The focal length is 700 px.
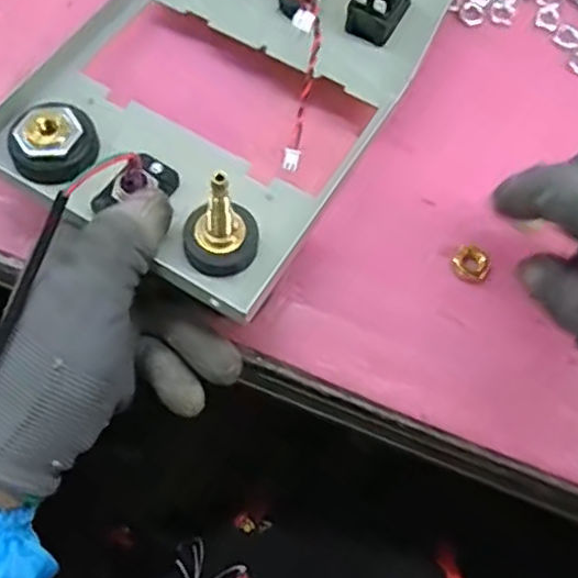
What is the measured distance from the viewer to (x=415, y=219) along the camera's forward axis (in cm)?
34.6

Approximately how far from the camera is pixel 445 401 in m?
0.327

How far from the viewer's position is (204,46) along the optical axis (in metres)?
0.360

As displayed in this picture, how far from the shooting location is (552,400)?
329 millimetres

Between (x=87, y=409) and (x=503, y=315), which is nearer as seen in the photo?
(x=87, y=409)

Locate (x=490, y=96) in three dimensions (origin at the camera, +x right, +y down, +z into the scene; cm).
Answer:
(10.5, -10.1, 37.3)

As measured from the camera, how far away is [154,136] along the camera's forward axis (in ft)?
1.032

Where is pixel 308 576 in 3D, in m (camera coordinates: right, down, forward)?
(0.013, 0.198, 0.490)

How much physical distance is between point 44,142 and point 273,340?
13.4cm

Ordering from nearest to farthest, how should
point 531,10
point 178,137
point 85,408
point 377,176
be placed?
point 85,408, point 178,137, point 377,176, point 531,10

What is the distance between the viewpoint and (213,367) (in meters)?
0.291

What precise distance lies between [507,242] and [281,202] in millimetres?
115

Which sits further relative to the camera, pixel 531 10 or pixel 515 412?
pixel 531 10

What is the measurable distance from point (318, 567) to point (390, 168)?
292mm

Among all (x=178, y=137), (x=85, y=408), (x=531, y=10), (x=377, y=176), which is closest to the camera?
(x=85, y=408)

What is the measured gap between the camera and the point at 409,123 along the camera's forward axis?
0.360 meters

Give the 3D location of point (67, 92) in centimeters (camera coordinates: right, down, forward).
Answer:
(-10.4, -9.2, 32.1)

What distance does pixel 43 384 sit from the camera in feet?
0.845

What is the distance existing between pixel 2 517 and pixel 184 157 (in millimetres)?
169

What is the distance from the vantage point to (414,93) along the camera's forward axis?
36.5 centimetres

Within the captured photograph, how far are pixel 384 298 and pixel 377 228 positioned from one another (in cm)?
3.5

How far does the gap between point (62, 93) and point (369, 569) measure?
36.3 cm
